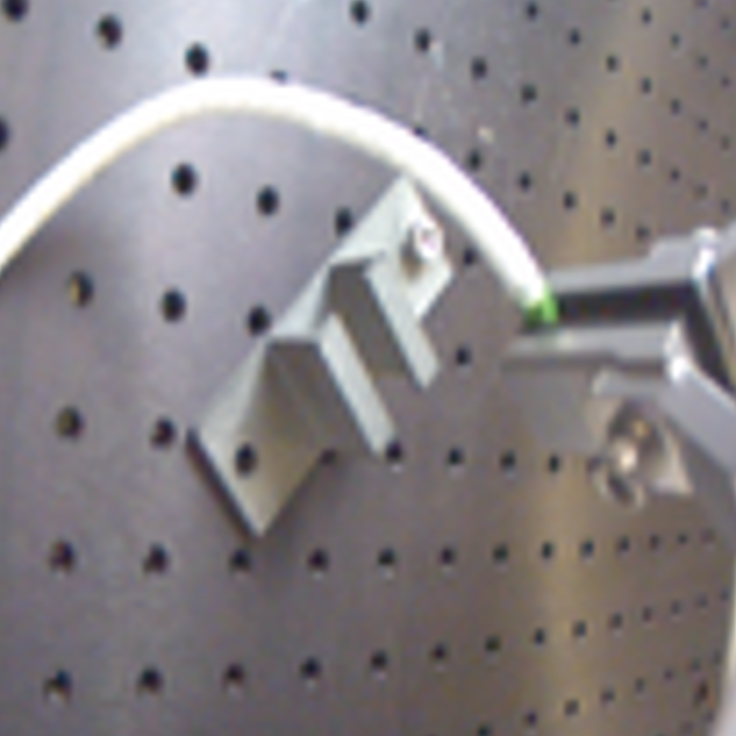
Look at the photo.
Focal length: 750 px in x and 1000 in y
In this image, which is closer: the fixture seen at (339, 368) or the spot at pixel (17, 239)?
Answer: The spot at pixel (17, 239).
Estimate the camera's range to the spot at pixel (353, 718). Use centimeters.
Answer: 22.0cm.
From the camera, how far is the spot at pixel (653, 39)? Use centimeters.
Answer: 30.2cm.
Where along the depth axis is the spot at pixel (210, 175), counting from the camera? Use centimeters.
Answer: 18.9cm.
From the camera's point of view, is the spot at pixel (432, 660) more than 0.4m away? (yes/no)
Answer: No.
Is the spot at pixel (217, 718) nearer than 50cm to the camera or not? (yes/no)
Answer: Yes.
